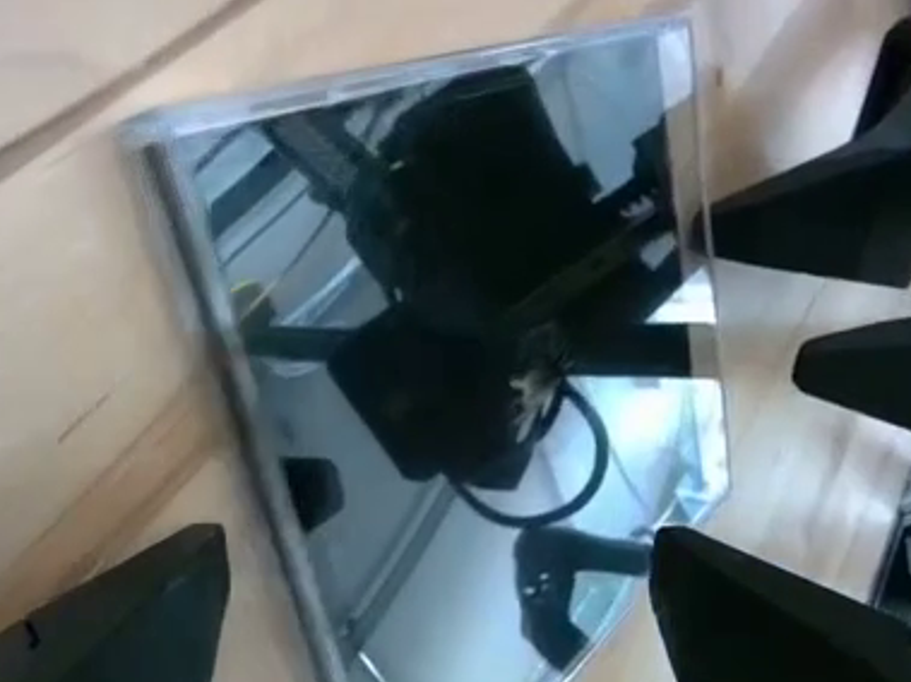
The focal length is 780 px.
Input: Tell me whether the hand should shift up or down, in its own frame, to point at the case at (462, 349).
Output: up
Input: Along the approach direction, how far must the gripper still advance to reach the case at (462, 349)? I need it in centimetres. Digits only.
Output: 3.3
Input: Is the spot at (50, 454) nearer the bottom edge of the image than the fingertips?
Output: no
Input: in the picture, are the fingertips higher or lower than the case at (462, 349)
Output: lower
